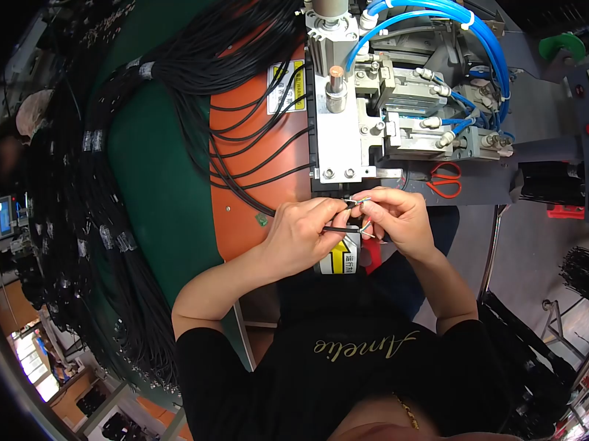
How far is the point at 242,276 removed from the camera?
268 mm

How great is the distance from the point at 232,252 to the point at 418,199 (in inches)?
10.50

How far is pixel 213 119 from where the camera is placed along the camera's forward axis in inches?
11.88

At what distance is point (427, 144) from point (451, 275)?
7.38 inches

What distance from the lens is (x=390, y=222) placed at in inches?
9.52

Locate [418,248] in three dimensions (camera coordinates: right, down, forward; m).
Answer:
(0.146, 0.034, 0.238)

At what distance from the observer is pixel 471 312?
10.82 inches

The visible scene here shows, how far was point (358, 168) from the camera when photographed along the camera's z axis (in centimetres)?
20.7

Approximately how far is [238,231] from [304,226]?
0.136 meters

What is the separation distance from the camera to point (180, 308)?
287 millimetres

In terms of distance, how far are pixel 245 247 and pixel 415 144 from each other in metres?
0.268

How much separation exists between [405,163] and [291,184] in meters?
0.236

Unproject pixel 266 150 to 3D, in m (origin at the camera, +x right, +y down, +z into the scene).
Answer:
(-0.038, -0.094, 0.294)

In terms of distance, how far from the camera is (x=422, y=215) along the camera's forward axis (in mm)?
233

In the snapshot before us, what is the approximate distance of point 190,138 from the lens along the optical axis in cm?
31.6

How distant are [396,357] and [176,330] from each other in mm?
305

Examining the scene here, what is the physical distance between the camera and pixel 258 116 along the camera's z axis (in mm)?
288

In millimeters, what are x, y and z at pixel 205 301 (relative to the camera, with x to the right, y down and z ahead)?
(-122, 109, 276)
